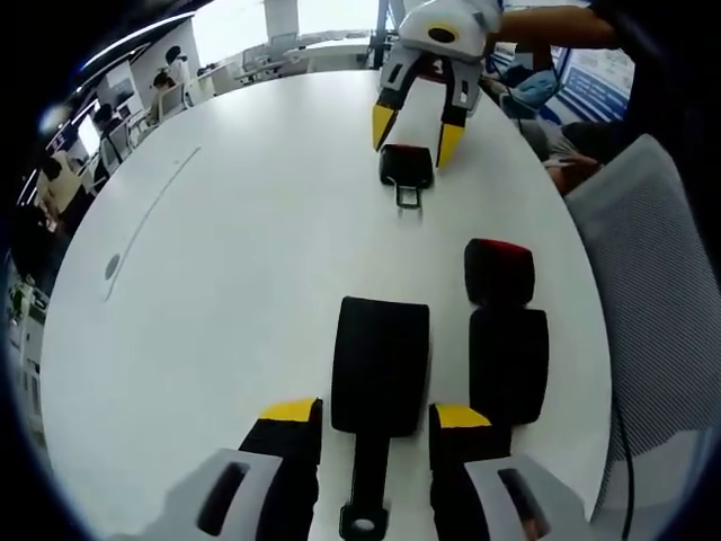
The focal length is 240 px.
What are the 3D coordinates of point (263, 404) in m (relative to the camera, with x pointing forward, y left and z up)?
(0.135, 0.071, -0.077)

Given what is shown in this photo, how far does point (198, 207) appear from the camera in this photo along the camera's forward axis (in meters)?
0.21

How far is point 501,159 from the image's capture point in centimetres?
25.0

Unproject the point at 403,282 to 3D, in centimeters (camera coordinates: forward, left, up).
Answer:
(17.3, -2.5, 0.4)

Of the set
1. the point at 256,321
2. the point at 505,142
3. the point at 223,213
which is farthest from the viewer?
the point at 505,142

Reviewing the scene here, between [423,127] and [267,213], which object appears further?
[423,127]

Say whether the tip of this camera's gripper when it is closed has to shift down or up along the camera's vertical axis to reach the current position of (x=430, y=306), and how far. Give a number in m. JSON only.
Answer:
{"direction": "up", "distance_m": 0.046}

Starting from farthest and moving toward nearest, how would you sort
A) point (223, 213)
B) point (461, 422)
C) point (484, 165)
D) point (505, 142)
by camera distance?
point (505, 142) → point (484, 165) → point (223, 213) → point (461, 422)

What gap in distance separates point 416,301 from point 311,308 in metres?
0.07

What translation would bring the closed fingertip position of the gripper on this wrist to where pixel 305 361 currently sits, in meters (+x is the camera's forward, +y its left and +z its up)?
(0.033, 0.046, 0.011)

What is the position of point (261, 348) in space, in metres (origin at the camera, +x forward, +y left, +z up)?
(0.151, 0.075, -0.042)

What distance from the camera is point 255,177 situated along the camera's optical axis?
23.0 centimetres

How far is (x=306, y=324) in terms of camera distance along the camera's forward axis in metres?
0.16

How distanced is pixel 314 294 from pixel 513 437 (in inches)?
7.07

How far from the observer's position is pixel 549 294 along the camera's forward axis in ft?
0.55

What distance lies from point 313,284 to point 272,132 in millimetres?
276

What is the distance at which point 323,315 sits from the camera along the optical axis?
16.2cm

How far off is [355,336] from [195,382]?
0.444 feet

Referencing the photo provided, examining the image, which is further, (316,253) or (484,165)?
(484,165)

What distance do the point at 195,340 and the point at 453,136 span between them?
29.3 centimetres

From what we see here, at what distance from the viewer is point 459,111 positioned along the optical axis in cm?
17.3

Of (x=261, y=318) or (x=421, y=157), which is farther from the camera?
(x=421, y=157)

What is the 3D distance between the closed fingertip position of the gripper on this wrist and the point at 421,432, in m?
0.04

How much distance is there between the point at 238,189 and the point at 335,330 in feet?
0.65

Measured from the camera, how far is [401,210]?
0.665 feet

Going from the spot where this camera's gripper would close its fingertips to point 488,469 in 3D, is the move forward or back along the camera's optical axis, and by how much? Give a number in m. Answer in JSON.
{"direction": "back", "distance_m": 0.066}

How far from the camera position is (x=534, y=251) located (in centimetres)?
18.7
